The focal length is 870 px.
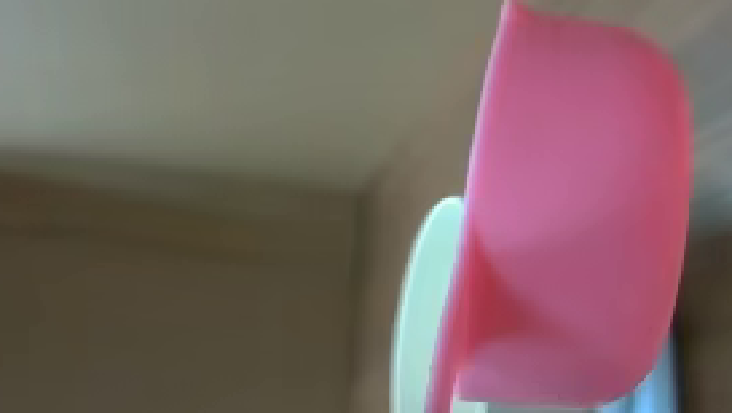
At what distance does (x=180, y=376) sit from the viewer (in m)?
1.21

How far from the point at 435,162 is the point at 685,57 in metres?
0.47

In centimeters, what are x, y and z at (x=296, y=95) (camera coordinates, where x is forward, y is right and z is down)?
(97.7, -7.6, -12.5)

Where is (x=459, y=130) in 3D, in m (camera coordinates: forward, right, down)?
(0.839, 0.093, -0.075)

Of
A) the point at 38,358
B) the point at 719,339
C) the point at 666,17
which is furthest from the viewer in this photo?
the point at 38,358

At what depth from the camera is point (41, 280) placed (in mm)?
1211

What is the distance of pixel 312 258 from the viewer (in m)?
1.27

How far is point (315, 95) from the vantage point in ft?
3.19

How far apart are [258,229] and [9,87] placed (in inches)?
15.82

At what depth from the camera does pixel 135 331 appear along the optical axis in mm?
1213

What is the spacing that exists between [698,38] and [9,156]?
1035 mm

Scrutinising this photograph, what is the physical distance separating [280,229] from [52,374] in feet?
1.17

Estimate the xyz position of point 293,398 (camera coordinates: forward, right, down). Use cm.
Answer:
(122.3, -9.7, 26.3)

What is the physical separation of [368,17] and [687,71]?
16.26 inches

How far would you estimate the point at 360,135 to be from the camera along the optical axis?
42.29 inches

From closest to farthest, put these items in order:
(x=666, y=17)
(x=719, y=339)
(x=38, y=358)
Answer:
(x=719, y=339) < (x=666, y=17) < (x=38, y=358)

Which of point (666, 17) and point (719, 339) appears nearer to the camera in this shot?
point (719, 339)

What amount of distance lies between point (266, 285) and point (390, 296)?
27.3cm

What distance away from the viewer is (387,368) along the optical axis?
101.6 centimetres

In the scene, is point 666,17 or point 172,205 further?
point 172,205

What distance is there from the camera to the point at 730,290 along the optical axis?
381 millimetres

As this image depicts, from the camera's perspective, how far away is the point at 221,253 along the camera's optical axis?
4.121ft
